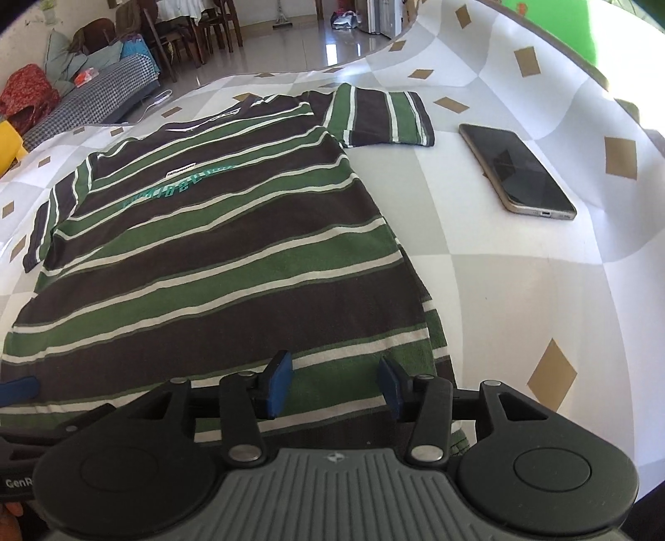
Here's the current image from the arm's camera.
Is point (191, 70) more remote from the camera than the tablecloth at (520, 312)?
yes
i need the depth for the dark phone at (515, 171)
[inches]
9.6 in
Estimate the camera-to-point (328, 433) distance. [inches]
5.9 in
